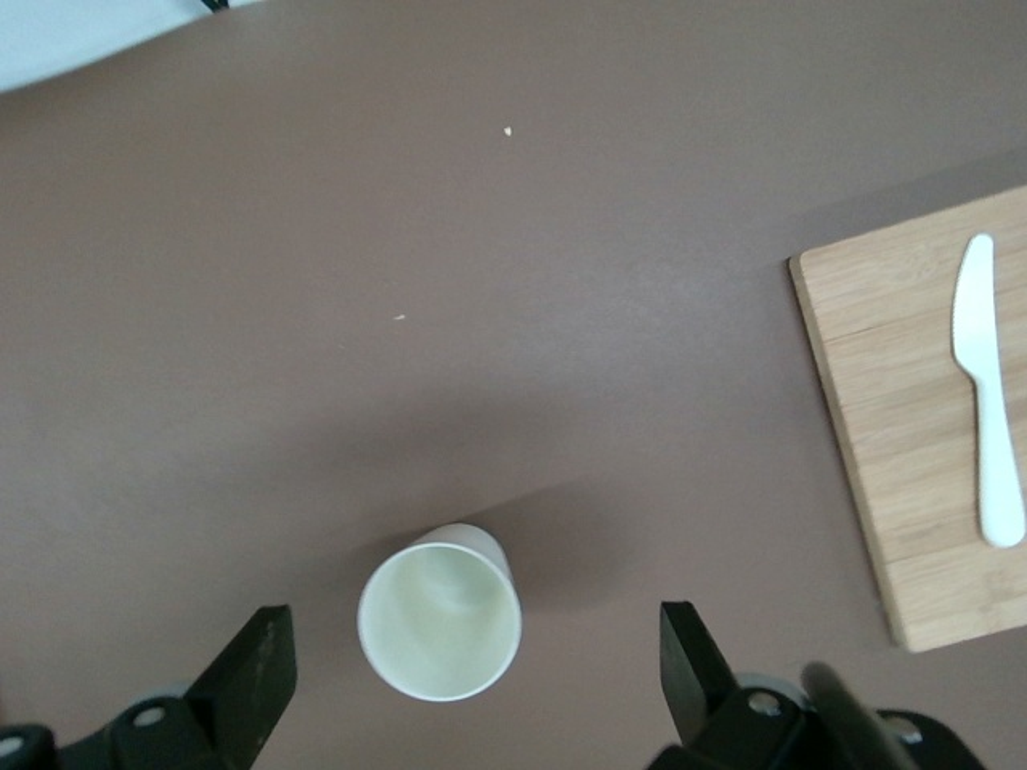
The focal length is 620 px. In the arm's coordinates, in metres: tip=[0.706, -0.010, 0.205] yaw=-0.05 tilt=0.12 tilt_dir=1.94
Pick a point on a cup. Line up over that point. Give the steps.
Cup: pixel (440, 621)
Going straight down, the gripper lands at: (513, 485)
Gap right in the image: about -0.042 m
Gap up in the image: about -0.075 m
Image right, in the arm's axes = (cos(yaw), sin(yaw)) = (cos(-0.05), sin(-0.05)) = (0.999, -0.050)
Image up, in the arm's axes = (-sin(yaw), cos(yaw)) = (0.050, 0.999)
Move = gap right * image right + gap up * image up = -0.042 * (0.999, -0.050) + (-0.075) * (0.050, 0.999) = (-0.046, -0.073) m
New position = tip + move = (0.706, -0.010) + (-0.046, -0.073) = (0.660, -0.083) m
Length of the move = sqrt((-0.046)^2 + (-0.073)^2) = 0.086 m
Lined up before moving (within 0.02 m)? 0.086 >= 0.02, so no
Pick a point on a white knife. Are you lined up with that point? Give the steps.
White knife: pixel (987, 401)
Going straight down, the gripper lands at: (513, 485)
Gap right in the image: about 0.264 m
Gap up in the image: about 0.046 m
Image right, in the arm's axes = (cos(yaw), sin(yaw)) = (cos(-0.05), sin(-0.05)) = (0.999, -0.050)
Image up, in the arm's axes = (-sin(yaw), cos(yaw)) = (0.050, 0.999)
Move = gap right * image right + gap up * image up = 0.264 * (0.999, -0.050) + 0.046 * (0.050, 0.999) = (0.266, 0.033) m
New position = tip + move = (0.706, -0.010) + (0.266, 0.033) = (0.972, 0.023) m
Length of the move = sqrt(0.266^2 + 0.033^2) = 0.268 m
Lined up (within 0.02 m)? 0.268 >= 0.02, so no
